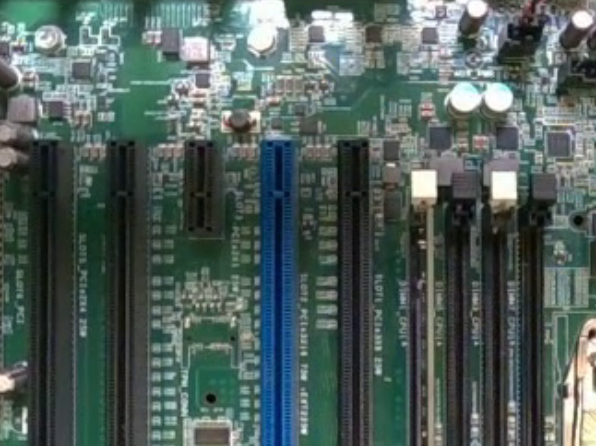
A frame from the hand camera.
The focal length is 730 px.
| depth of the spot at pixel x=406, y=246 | 20.2 centimeters. |
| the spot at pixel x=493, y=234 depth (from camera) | 19.7 centimeters. |
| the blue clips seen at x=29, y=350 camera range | Not found. |
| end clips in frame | Yes. |
